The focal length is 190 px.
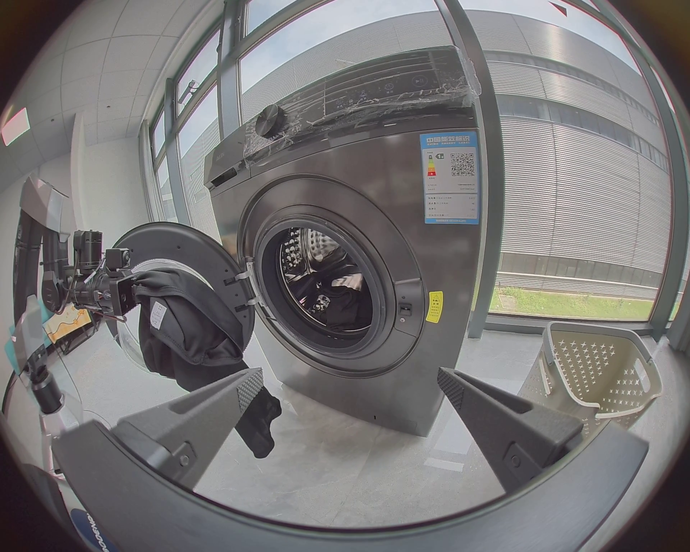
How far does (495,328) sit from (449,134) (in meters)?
0.976

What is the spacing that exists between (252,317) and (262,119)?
18.30 inches

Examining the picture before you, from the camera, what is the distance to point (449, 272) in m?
0.234

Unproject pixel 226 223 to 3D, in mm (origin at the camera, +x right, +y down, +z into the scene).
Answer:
(-305, -134, 426)

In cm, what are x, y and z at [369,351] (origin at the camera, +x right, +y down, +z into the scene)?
(5.1, 15.9, 37.0)

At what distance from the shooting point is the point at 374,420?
1.574ft

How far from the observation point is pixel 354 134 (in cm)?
21.1

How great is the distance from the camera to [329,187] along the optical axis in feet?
0.867

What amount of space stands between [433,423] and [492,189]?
0.768 metres

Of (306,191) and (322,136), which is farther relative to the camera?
(306,191)

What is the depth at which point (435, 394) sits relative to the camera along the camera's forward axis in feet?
1.090

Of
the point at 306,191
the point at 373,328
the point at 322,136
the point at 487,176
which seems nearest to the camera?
the point at 322,136

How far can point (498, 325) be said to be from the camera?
75.4 centimetres

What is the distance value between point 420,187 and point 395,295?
0.166 m

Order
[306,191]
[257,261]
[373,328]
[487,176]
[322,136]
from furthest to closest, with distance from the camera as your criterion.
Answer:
[487,176] > [257,261] > [373,328] > [306,191] > [322,136]

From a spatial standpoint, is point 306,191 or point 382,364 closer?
point 306,191

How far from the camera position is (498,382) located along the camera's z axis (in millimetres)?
525

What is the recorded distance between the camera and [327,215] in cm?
28.8

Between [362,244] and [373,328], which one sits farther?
[373,328]

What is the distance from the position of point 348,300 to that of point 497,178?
0.670 m

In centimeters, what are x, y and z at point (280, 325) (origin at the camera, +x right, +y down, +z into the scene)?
(-18.0, 14.2, 49.5)

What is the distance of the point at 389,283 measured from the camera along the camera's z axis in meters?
0.290

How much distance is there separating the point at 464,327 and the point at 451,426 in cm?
46.5
